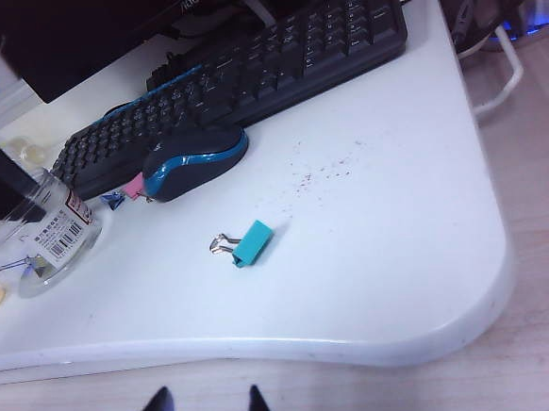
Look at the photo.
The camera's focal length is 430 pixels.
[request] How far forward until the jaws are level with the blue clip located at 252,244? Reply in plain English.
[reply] I'd say 13.8cm.
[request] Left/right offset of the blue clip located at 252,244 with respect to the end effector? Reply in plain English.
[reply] Close to 0.6cm to the right.
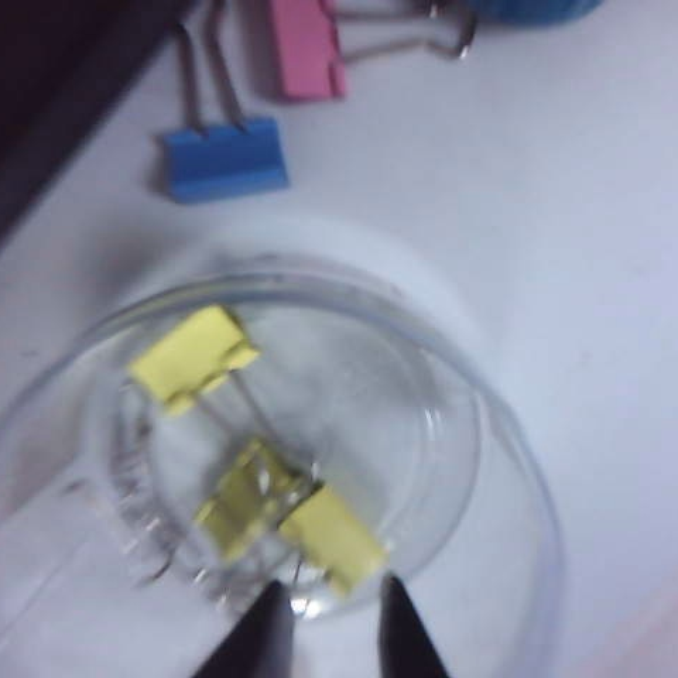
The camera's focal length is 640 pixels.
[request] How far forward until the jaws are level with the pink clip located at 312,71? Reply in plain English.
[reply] I'd say 8.9cm.
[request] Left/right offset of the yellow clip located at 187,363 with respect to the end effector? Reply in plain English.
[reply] Close to 4.1cm to the left.
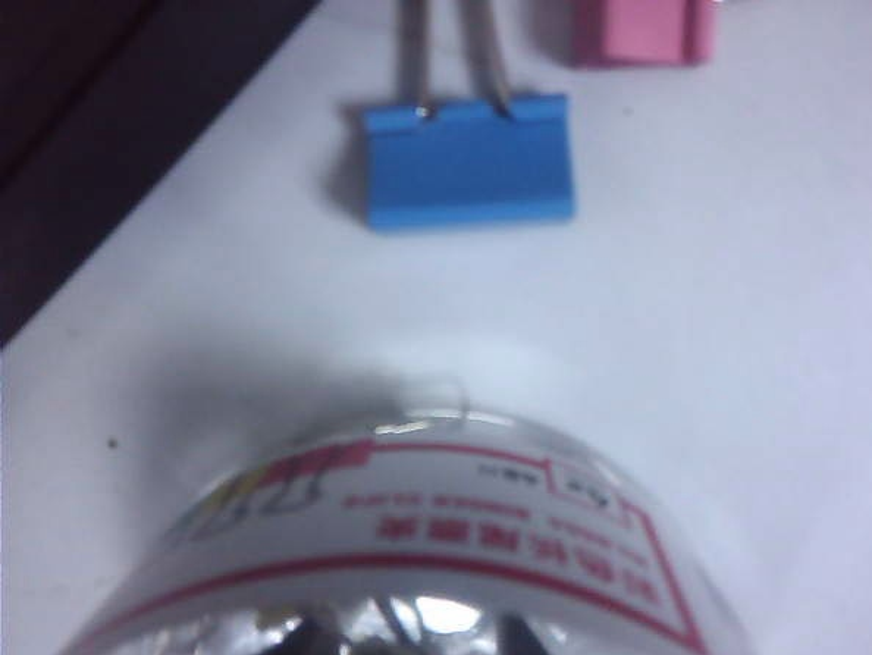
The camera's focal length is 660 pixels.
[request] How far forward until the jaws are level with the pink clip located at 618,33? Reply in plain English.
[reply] I'd say 1.6cm.
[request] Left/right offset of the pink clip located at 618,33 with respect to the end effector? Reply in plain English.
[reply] Close to 2.4cm to the right.
